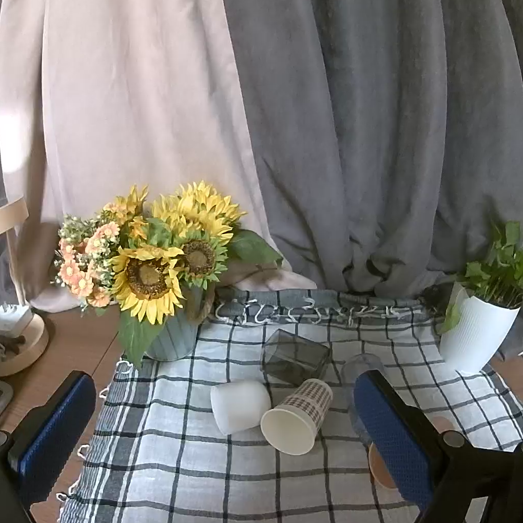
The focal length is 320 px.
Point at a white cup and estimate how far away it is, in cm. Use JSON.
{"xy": [240, 407], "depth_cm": 36.6}
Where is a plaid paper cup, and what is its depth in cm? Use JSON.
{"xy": [296, 417], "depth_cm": 32.9}
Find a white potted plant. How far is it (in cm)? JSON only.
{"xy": [477, 330], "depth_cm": 38.8}
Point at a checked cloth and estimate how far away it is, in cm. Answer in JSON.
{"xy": [207, 499], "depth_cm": 30.0}
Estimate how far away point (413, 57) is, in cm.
33.2
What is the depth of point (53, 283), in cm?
67.2
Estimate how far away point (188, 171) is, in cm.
51.5
